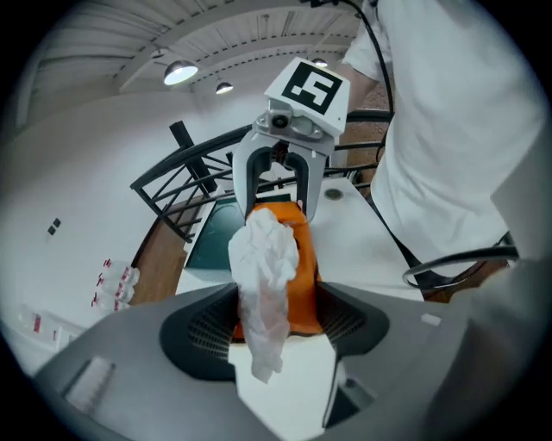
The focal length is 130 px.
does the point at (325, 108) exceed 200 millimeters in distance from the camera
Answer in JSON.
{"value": false}
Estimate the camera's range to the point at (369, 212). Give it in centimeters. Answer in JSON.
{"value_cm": 33.6}
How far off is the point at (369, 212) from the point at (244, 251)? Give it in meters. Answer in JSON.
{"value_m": 0.391}
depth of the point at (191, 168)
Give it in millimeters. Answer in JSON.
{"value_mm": 1609}
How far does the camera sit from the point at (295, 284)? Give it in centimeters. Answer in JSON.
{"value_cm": 8.7}
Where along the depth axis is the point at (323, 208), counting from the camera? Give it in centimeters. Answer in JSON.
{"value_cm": 38.8}
